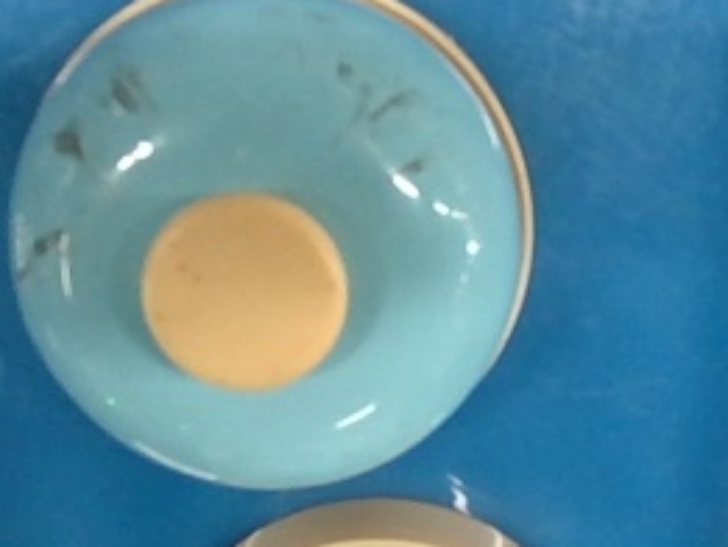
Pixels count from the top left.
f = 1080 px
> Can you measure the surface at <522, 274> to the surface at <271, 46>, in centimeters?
~4.1 centimeters
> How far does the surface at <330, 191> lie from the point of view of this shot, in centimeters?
Roughly 10.9 centimeters.
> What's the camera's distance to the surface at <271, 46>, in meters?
Its depth is about 0.112 meters.
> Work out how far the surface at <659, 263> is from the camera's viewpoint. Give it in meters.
About 0.147 meters from the camera.
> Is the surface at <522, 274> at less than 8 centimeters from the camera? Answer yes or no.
No
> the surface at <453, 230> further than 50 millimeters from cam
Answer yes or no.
Yes
